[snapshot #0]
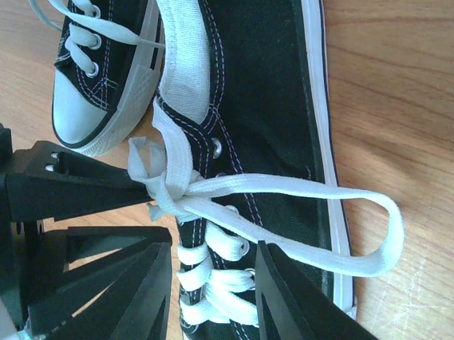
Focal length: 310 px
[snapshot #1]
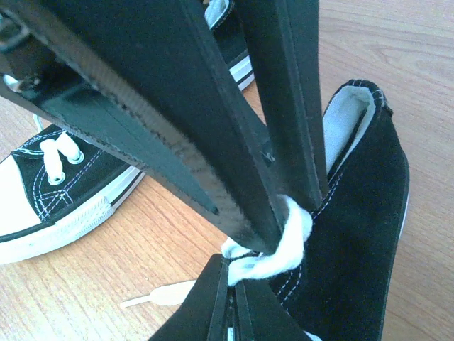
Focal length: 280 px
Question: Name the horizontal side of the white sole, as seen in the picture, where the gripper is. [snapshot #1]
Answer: Right.

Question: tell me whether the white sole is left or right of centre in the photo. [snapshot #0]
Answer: Left.

